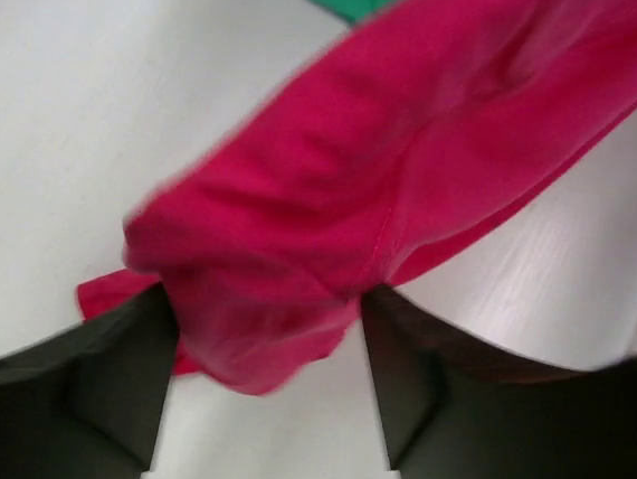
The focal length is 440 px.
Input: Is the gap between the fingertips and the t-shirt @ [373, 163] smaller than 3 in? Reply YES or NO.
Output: YES
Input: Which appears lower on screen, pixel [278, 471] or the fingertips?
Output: pixel [278, 471]
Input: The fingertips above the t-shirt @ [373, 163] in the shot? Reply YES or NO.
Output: NO
